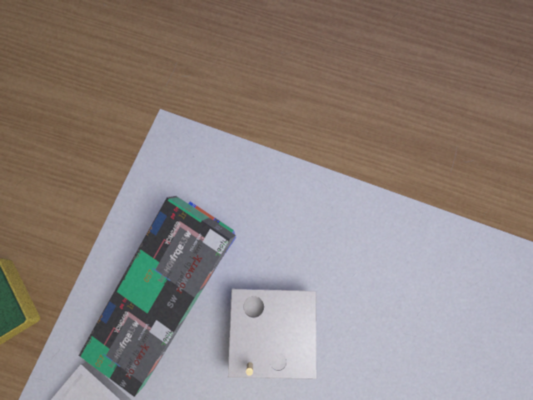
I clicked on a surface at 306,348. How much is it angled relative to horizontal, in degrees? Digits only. 0
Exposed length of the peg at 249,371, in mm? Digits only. 32
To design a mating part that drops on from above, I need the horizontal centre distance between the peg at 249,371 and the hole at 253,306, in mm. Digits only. 49
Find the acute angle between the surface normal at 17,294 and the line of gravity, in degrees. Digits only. 89
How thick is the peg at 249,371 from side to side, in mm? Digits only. 5
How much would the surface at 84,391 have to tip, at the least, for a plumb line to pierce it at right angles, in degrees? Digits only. 0
